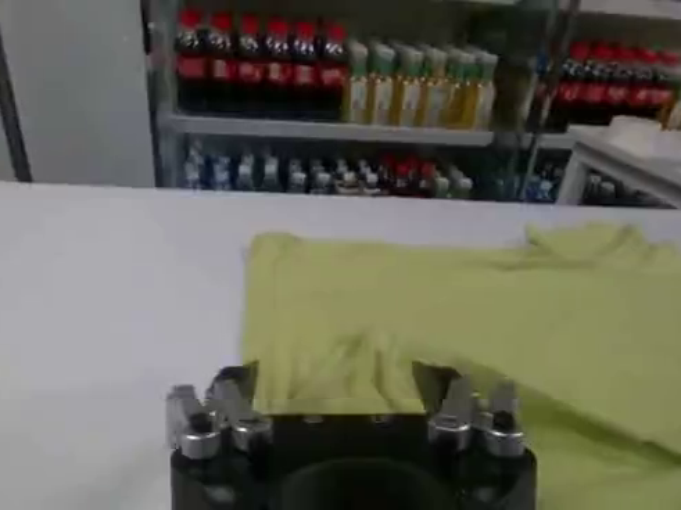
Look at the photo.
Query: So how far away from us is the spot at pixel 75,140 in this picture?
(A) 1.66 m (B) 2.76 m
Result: (A) 1.66 m
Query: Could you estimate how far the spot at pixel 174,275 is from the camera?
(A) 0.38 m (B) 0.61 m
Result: (A) 0.38 m
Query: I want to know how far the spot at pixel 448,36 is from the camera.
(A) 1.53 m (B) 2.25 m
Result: (A) 1.53 m
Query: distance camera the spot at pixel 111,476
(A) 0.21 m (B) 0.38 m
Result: (A) 0.21 m
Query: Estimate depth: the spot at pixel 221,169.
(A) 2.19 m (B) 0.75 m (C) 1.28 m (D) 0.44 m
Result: (C) 1.28 m
